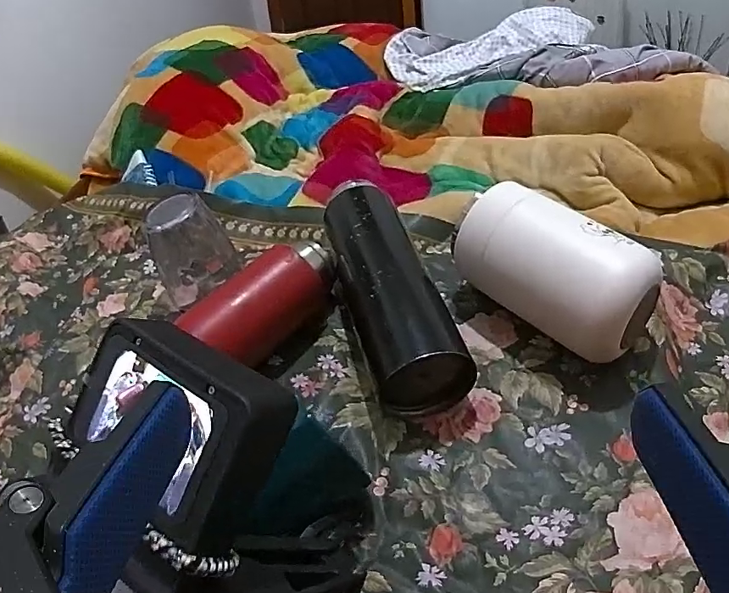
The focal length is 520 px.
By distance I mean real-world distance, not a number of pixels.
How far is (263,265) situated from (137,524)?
0.287m

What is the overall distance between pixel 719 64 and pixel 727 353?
2.052 m

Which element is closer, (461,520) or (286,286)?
(461,520)

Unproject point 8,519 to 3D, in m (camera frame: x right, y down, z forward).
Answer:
(-0.062, 0.040, 0.070)

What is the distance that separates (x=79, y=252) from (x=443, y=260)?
56.2 cm

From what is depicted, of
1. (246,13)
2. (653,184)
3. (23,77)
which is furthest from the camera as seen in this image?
(246,13)

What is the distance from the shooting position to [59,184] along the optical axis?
141.4cm

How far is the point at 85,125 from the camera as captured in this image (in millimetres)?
1592

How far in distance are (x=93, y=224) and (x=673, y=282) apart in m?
0.767

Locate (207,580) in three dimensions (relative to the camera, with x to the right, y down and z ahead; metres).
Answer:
(-0.057, 0.101, 0.160)

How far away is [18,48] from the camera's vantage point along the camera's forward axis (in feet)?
3.974

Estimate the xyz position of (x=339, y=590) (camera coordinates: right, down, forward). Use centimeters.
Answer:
(-1.4, 13.5, 21.3)

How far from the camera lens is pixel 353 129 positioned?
76.2cm

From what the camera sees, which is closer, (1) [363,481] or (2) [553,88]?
(1) [363,481]

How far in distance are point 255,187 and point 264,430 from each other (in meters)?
0.606

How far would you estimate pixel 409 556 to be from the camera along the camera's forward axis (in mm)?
263

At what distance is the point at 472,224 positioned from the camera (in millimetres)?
353

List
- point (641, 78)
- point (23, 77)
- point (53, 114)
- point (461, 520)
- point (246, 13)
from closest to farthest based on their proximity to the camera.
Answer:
point (461, 520)
point (641, 78)
point (23, 77)
point (53, 114)
point (246, 13)

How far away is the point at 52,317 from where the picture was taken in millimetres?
487

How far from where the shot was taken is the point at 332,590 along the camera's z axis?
20.7 centimetres

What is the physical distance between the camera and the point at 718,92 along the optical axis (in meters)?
0.556

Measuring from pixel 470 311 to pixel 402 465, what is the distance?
0.136 metres
